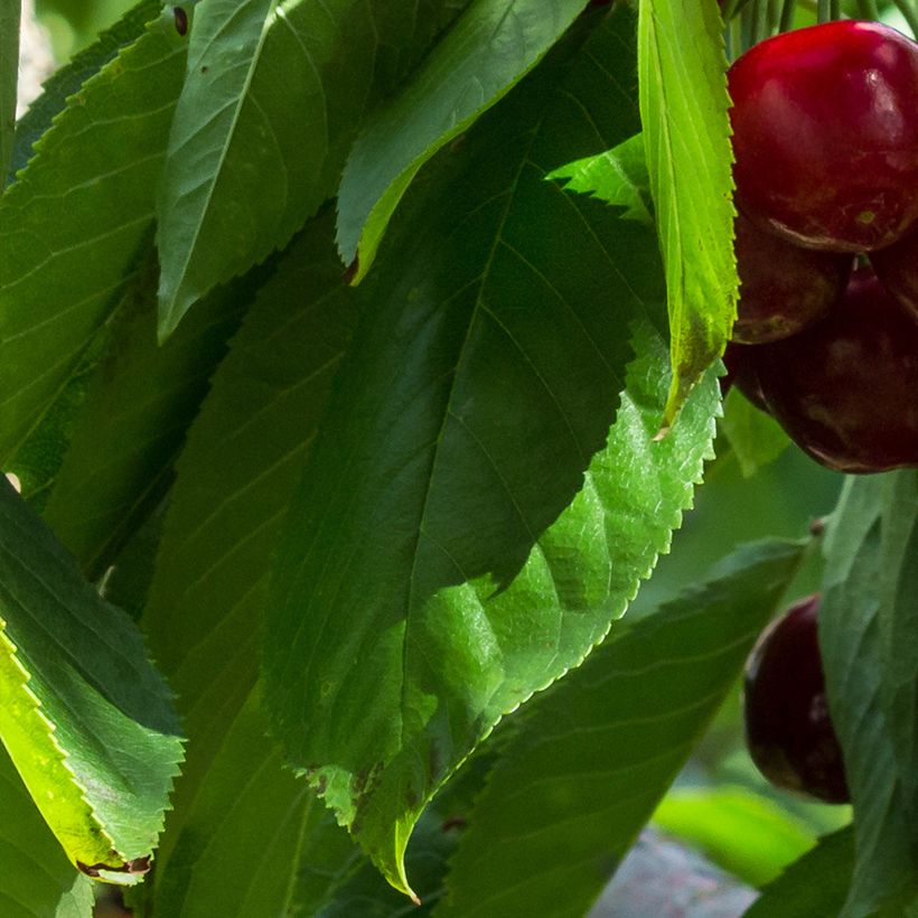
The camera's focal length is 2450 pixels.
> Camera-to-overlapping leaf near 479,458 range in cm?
29.4
